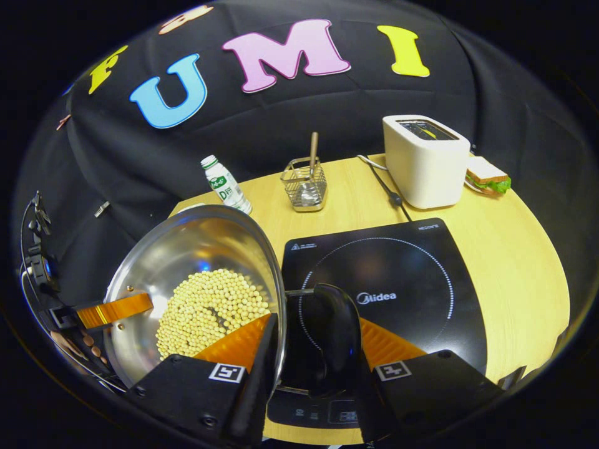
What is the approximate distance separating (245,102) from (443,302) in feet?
2.687

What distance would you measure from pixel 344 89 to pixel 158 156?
822 mm

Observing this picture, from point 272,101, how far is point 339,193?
46.3 centimetres

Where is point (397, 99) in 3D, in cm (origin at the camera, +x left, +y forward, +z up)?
(-36.2, 54.8, 54.7)

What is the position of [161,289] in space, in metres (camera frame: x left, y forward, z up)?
(0.207, 0.229, -0.107)

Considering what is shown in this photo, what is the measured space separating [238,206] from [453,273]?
51.5cm

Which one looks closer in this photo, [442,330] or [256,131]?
[442,330]

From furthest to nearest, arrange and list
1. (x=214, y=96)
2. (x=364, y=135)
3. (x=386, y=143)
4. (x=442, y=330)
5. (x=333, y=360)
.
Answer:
(x=364, y=135) → (x=214, y=96) → (x=386, y=143) → (x=442, y=330) → (x=333, y=360)

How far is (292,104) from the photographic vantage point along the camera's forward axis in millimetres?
594

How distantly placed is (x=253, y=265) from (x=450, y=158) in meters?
0.367

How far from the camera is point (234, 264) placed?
0.780 ft

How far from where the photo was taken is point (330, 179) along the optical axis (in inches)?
22.04

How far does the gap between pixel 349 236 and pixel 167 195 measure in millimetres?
916

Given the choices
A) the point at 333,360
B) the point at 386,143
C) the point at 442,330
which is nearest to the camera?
the point at 333,360

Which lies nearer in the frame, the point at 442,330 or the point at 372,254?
the point at 442,330

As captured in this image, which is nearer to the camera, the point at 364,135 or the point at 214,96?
the point at 214,96

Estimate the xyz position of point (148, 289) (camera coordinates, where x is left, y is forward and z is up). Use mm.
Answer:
(223, 214, -104)

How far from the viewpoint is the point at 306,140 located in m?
0.705

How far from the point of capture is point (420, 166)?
0.969 ft

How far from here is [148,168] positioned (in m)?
0.703

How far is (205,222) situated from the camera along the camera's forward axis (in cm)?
22.9

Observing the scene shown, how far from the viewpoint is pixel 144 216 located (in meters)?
0.876

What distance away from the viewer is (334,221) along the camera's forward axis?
43.1cm
